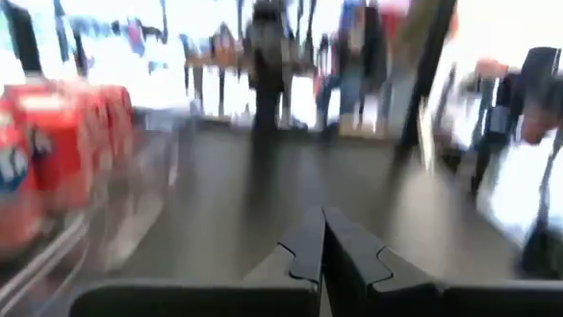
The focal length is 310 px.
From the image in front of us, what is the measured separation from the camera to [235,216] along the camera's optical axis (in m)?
0.37

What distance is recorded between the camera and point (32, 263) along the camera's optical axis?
0.926 feet

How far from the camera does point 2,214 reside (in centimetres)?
29.9

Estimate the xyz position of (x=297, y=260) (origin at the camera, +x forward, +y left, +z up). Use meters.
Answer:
(0.066, -0.004, -0.022)

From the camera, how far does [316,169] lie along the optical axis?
502 mm

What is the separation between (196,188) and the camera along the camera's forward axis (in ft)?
1.37

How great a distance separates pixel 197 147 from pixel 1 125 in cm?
26.8

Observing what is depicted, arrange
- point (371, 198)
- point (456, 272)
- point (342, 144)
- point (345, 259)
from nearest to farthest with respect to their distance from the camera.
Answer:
point (345, 259) < point (456, 272) < point (371, 198) < point (342, 144)

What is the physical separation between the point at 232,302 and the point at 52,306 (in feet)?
0.96

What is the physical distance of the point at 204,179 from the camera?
44.0cm

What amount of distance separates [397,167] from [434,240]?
19.4cm

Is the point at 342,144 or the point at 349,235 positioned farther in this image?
the point at 342,144

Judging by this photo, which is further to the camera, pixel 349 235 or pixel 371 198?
pixel 371 198

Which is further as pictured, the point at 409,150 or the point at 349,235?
the point at 409,150

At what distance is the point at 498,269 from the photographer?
326 millimetres

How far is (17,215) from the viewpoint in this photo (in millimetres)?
306

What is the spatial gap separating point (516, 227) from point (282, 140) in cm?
39.0

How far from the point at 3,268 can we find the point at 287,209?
278 millimetres

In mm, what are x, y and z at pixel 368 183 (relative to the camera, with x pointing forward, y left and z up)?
(475, -134, -39)

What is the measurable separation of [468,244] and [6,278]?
467mm

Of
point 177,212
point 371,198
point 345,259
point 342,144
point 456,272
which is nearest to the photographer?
point 345,259

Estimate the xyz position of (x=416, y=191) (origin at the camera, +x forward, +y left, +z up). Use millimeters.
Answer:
(468, -206, -50)

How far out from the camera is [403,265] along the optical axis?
2.51 inches
